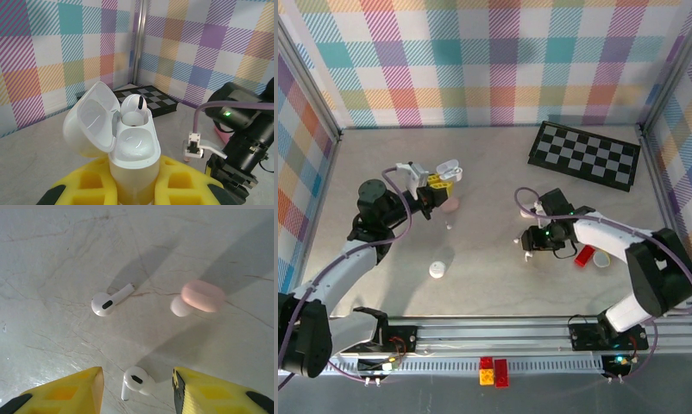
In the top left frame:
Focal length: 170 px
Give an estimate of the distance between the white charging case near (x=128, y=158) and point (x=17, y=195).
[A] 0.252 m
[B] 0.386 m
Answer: [B] 0.386 m
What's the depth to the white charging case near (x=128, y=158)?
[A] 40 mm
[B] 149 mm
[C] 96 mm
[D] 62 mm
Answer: [D] 62 mm
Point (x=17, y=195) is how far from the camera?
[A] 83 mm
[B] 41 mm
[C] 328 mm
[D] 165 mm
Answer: [C] 328 mm
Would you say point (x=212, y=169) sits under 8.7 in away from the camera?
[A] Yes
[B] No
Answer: [B] No
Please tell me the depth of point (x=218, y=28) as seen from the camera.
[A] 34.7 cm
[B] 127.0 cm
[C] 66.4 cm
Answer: [C] 66.4 cm
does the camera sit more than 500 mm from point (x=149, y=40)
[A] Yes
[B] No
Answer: [A] Yes
